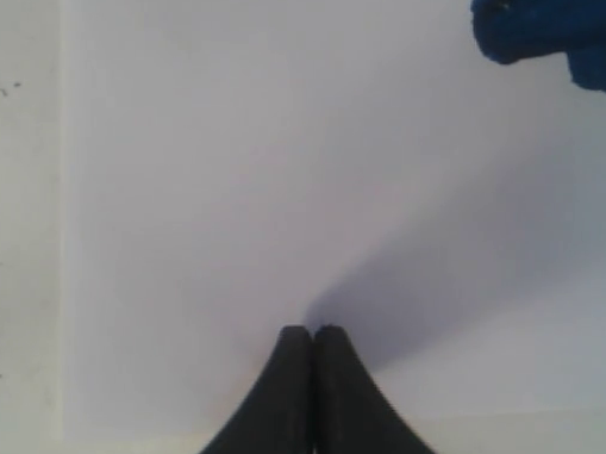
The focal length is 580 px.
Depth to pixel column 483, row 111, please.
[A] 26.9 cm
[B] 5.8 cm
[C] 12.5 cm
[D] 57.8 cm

C

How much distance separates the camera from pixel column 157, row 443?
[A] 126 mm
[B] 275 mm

A

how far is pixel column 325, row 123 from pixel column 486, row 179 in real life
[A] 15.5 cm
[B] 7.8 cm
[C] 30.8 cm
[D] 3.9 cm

D

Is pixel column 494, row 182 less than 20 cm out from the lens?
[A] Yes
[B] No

A

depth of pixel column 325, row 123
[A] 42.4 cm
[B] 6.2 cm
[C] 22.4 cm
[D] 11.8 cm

D

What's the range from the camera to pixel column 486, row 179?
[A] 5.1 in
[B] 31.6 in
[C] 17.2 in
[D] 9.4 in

A

